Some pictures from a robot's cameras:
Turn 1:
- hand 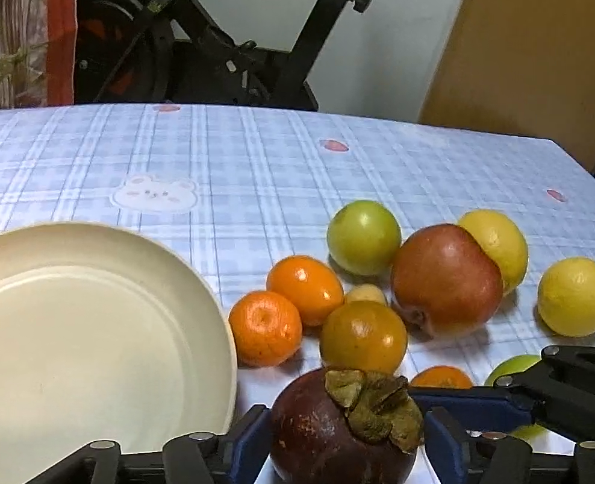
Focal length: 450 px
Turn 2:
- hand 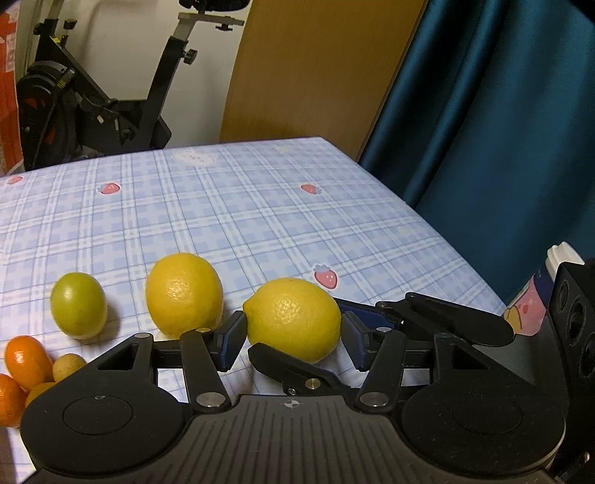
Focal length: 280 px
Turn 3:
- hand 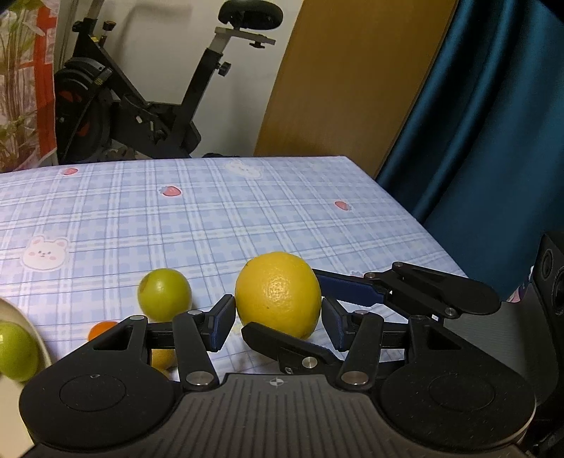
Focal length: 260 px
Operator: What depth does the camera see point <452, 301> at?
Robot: 131 millimeters
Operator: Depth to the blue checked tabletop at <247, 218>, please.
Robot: 333 millimeters
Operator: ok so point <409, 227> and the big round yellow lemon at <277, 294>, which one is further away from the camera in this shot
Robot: point <409, 227>
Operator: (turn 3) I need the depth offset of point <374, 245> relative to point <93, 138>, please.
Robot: -509 millimeters
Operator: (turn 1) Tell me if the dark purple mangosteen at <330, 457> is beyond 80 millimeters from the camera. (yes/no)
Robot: yes
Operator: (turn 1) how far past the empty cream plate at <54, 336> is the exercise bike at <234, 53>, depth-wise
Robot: 653 millimeters
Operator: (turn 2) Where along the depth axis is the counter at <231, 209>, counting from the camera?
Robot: 302 millimeters
